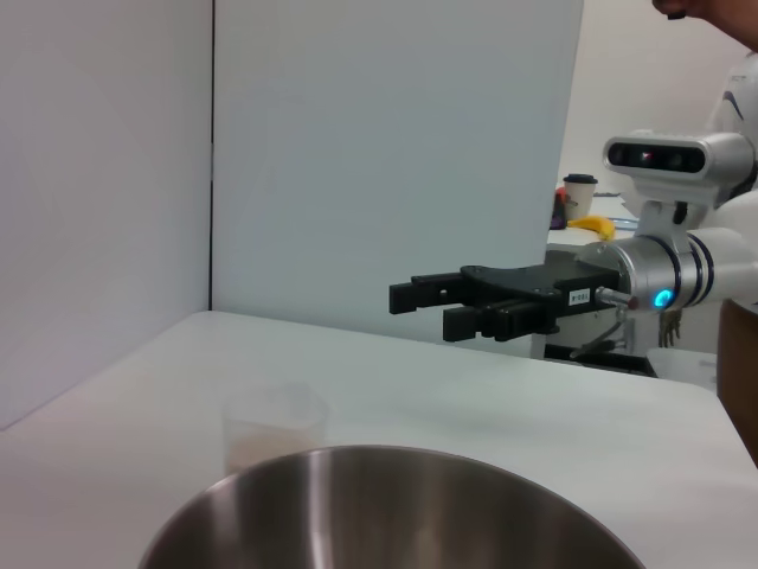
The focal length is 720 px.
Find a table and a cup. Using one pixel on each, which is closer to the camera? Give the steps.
Table: pixel (569, 440), depth ≈ 63.3 cm
Cup: pixel (275, 428), depth ≈ 45.9 cm
Depths: 45.9 < 63.3
Closer to the camera: cup
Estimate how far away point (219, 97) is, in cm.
85.5
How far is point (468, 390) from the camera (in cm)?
72.3
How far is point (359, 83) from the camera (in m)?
0.814
